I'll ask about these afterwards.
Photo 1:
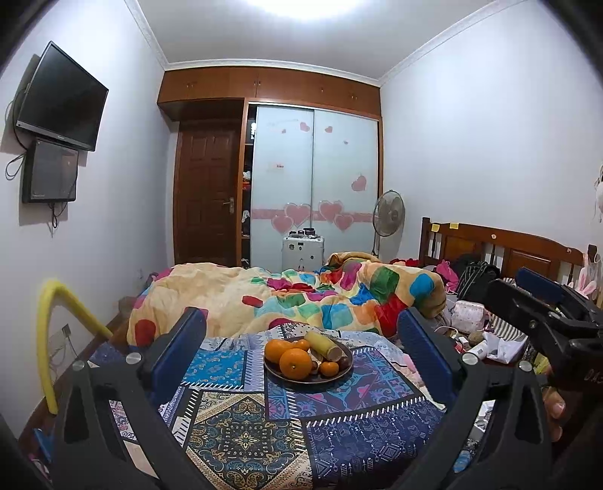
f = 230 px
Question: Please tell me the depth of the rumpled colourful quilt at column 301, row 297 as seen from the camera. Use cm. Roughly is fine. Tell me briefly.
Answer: Its depth is about 96 centimetres.

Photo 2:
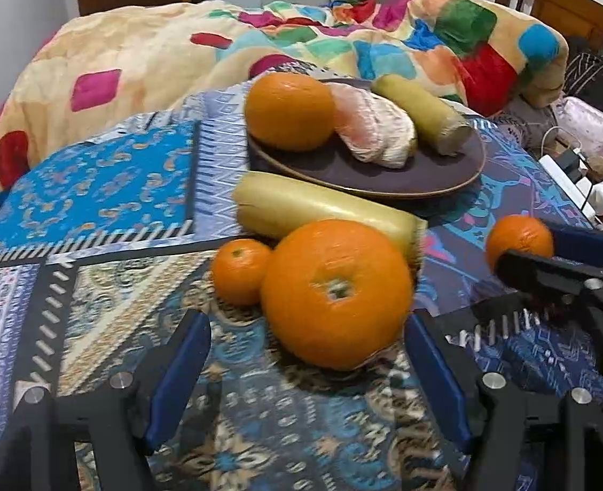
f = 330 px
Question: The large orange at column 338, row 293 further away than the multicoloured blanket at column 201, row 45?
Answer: no

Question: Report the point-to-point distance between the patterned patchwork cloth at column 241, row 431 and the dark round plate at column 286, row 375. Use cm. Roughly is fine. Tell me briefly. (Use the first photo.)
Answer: I'd say 15 centimetres.

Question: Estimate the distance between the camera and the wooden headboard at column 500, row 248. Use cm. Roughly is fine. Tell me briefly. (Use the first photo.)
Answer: It's about 105 centimetres away.

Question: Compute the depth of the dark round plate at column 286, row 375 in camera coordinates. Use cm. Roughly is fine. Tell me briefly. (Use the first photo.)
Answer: About 39 centimetres from the camera.

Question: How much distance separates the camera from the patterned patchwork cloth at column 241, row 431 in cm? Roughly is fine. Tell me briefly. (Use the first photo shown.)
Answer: Somewhere near 26 centimetres.

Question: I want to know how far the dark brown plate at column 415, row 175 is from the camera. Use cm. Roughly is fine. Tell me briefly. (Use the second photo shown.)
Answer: Around 22 centimetres.

